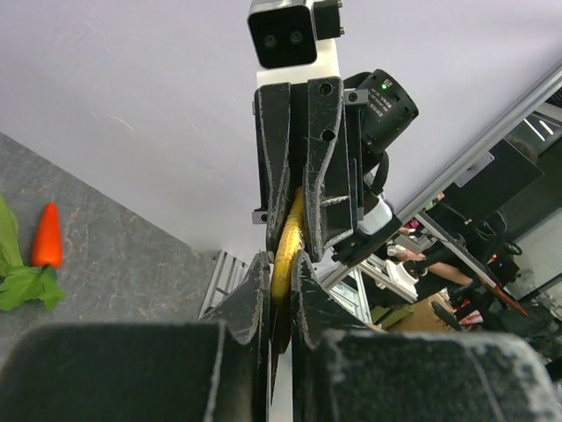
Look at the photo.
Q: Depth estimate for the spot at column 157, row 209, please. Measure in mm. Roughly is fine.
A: 884
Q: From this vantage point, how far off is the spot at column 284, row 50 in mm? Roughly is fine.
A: 235
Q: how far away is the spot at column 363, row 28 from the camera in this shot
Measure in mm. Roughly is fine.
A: 677
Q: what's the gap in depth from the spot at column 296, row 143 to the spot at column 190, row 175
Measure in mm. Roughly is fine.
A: 611
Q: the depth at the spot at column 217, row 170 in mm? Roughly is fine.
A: 834
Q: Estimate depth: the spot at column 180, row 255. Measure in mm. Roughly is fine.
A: 841
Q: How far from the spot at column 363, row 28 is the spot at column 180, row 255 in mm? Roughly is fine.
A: 645
